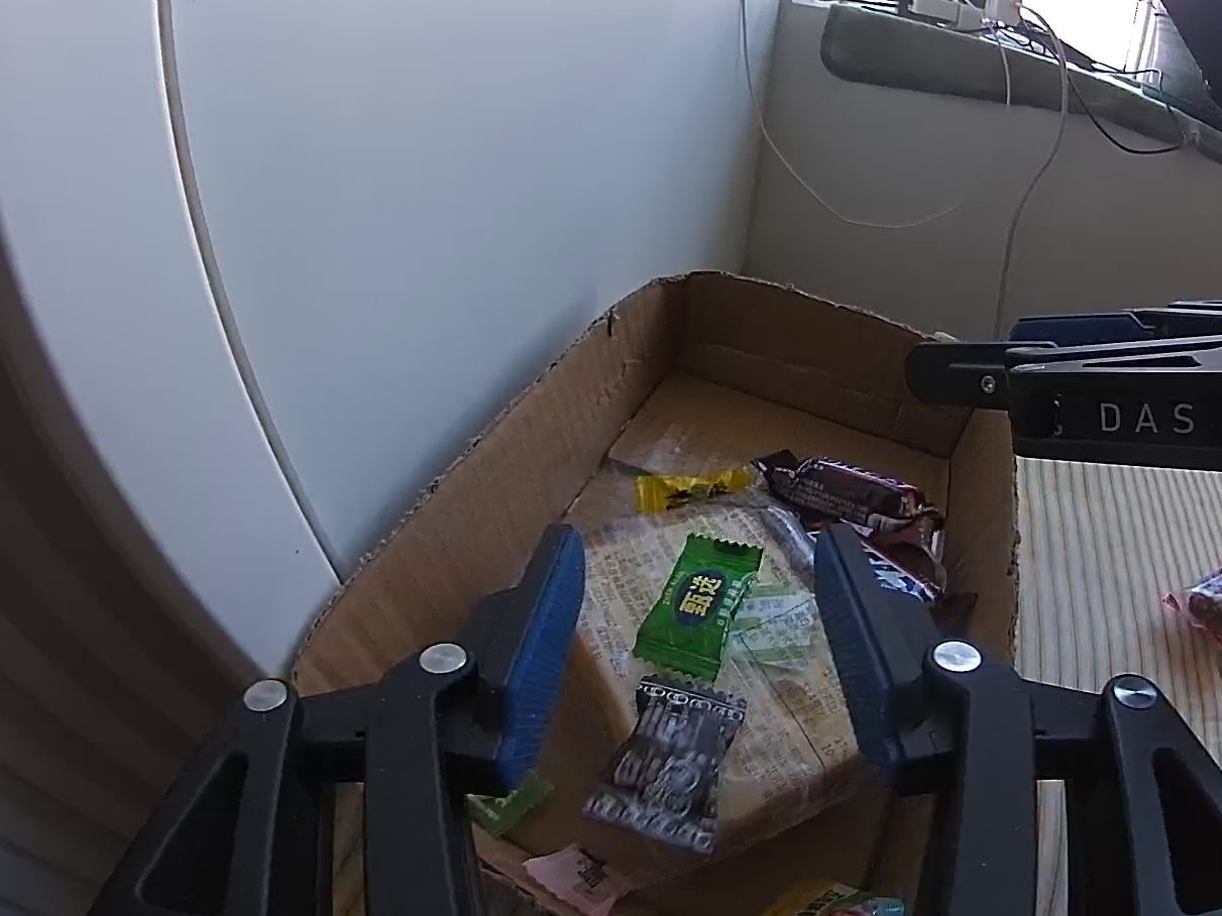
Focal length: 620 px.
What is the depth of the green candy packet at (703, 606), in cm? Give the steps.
Physical span: about 2.2 cm
Edges: (662, 590), (733, 618)
Span in pixels = sqrt((733 - 662)^2 + (618 - 590)^2) = 76 px
Distance = focal length * physical span / span in pixels = 620 * 2.2 / 76 = 17.9 cm
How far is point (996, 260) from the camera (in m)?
0.626
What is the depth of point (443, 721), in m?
0.063
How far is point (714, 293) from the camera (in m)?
0.302
